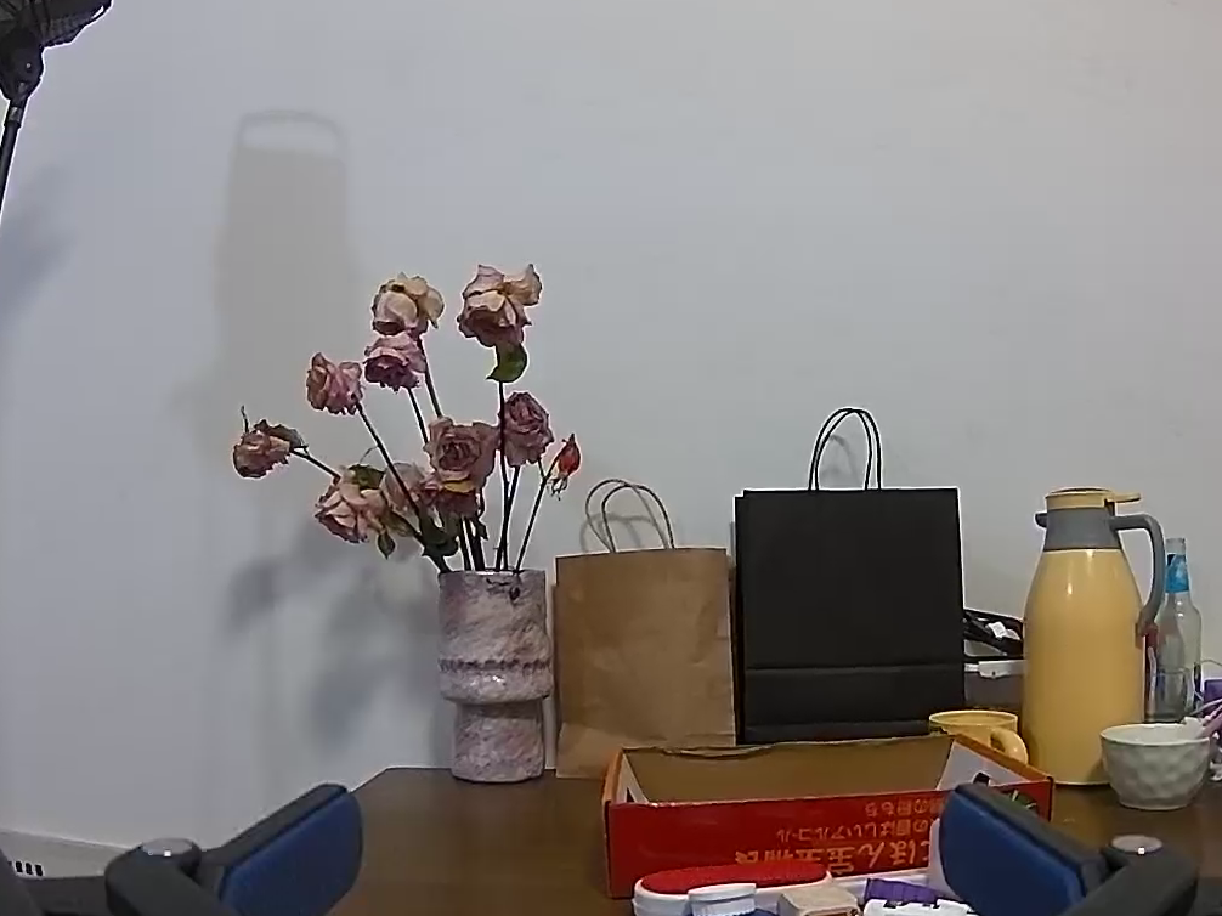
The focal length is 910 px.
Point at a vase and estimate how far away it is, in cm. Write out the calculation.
Pixel: (492, 666)
Edges: (440, 677), (551, 676)
Apparent span = √((551 − 440)² + (677 − 676)²) = 111 px
Physical span ≈ 12.5 cm
Depth = focal length × physical span ÷ apparent span = 910 × 12.5 ÷ 111 = 102.5 cm
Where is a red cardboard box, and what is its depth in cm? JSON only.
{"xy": [843, 802], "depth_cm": 60.5}
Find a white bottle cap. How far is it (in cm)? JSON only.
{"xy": [716, 902], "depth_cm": 50.9}
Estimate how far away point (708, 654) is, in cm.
103.0
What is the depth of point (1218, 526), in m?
1.09
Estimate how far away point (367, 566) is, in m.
1.11
